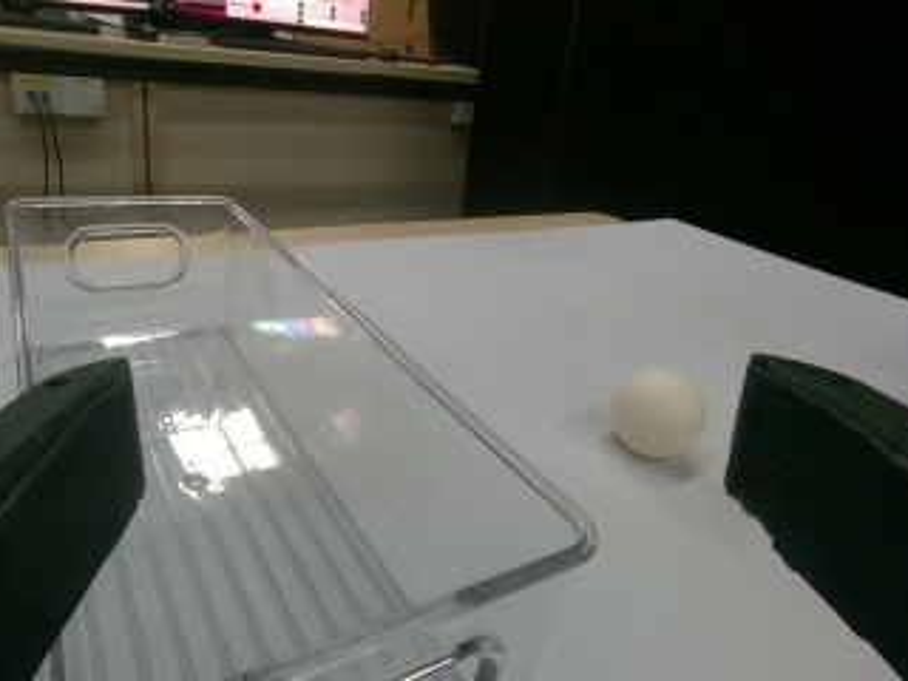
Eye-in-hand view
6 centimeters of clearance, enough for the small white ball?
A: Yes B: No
A
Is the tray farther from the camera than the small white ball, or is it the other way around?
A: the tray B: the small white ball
B
